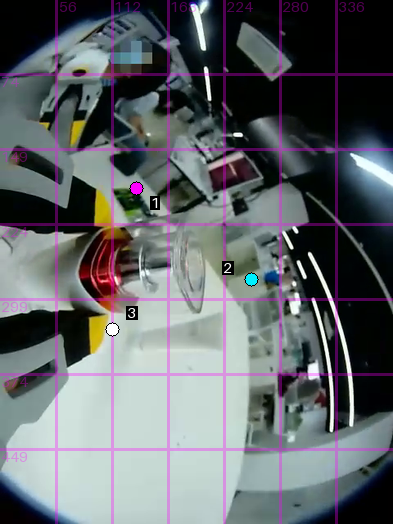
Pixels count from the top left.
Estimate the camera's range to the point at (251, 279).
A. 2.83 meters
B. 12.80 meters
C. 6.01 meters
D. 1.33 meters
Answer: A
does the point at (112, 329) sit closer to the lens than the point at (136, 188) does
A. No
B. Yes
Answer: B
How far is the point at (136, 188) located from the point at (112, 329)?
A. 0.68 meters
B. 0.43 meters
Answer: B
